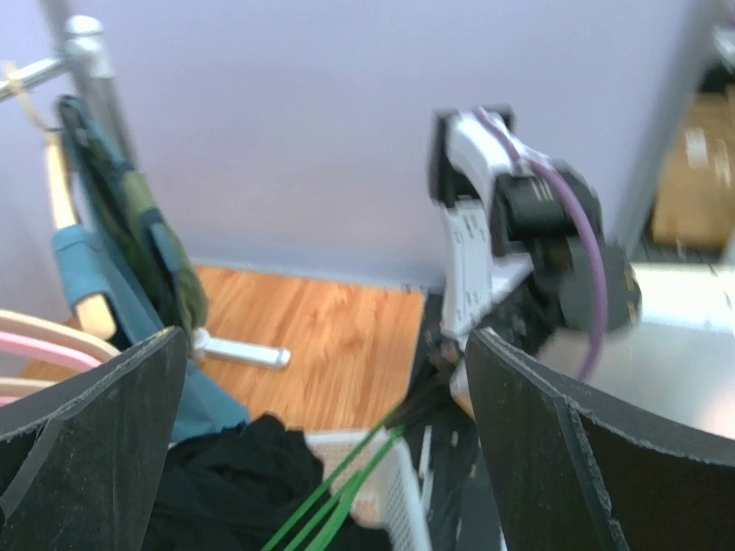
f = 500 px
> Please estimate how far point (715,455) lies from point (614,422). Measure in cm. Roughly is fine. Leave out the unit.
2
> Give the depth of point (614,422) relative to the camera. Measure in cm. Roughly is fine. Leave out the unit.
8
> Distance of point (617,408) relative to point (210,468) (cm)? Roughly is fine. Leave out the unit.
57
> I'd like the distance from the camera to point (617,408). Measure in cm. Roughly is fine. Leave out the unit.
9
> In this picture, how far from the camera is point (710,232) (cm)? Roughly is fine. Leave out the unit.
213
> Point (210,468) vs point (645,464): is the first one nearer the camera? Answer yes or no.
no
